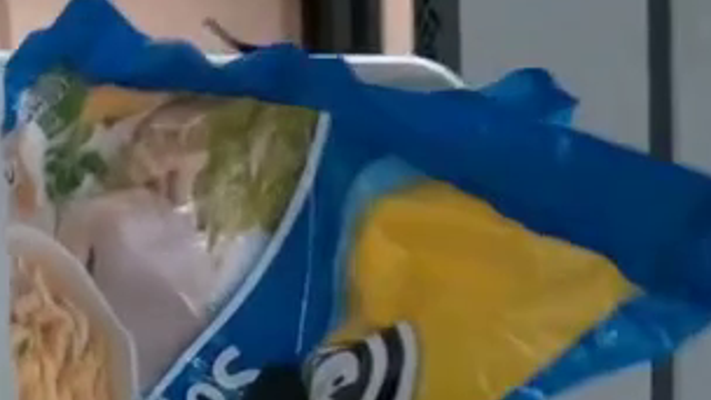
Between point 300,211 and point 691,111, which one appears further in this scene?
point 691,111

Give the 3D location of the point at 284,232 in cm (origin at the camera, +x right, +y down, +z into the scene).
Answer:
(-1.0, 0.4, 10.0)

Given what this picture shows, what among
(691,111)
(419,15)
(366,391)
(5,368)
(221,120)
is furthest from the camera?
(691,111)

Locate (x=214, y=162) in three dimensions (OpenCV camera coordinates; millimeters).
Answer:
(-20, -5, 105)

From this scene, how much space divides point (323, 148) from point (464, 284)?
2.6 centimetres

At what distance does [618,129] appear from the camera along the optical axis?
1.60 meters

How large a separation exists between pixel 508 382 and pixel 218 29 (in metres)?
0.18

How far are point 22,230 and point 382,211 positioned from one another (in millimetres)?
62

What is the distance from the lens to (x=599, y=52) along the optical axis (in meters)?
1.57

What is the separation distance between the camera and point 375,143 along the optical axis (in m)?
0.10

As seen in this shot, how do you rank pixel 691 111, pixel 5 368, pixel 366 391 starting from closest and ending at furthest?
pixel 366 391
pixel 5 368
pixel 691 111

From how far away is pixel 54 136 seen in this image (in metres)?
0.12

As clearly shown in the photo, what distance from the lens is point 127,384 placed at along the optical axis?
0.349 ft

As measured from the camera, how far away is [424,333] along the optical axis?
0.09 meters

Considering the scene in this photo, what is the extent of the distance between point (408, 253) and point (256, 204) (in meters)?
0.02

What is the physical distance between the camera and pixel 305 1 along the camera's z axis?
0.852ft

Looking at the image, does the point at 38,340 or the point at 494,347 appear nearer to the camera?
the point at 494,347

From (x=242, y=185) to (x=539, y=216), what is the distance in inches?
1.49

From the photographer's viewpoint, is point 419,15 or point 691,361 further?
point 691,361

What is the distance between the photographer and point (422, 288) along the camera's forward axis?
0.09 m

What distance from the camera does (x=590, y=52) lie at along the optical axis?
1.55 metres

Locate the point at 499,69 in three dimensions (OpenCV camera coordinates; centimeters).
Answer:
(24.2, -22.6, 142.3)

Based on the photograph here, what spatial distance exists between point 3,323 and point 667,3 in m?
1.69
